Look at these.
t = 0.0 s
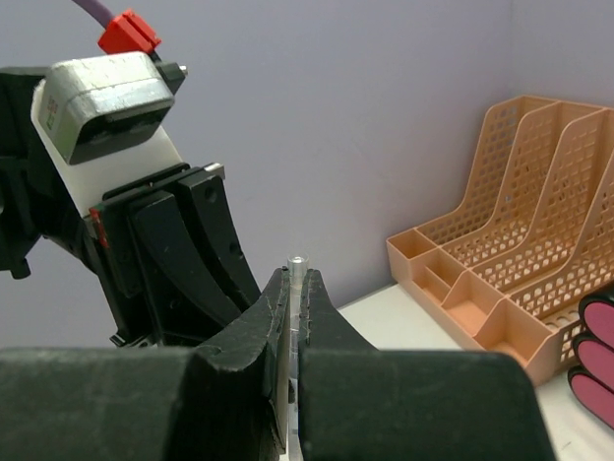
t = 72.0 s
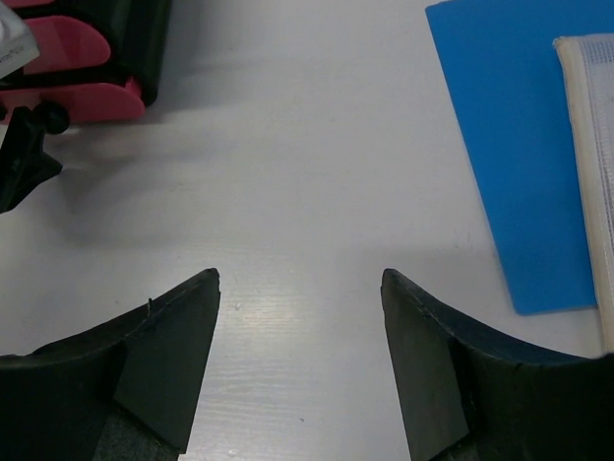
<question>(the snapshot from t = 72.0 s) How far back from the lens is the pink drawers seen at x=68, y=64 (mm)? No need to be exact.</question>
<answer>336 millimeters</answer>
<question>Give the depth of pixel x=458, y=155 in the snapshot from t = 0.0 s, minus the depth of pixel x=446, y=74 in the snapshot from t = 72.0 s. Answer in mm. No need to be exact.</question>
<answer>395 millimeters</answer>
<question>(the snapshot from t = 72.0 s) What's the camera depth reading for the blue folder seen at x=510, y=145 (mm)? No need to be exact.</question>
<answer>323 millimeters</answer>
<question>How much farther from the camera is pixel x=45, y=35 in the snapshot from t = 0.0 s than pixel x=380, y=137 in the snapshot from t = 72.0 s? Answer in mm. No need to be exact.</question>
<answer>116 millimeters</answer>
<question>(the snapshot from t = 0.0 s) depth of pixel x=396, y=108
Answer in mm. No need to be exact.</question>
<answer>666 millimeters</answer>
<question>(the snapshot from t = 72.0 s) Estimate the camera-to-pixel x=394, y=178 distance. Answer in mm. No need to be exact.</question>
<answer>331 millimeters</answer>
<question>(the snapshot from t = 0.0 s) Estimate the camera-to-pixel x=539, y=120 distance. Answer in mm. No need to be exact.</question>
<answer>647 millimeters</answer>
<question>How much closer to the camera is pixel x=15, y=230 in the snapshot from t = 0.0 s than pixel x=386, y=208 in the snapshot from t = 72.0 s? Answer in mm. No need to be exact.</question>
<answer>89 millimeters</answer>
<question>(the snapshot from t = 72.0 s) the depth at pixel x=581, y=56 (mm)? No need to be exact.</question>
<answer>314 millimeters</answer>
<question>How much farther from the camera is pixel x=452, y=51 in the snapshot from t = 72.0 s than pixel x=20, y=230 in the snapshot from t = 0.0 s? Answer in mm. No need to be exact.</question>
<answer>126 millimeters</answer>
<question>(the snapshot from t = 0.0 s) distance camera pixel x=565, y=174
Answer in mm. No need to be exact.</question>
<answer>606 millimeters</answer>
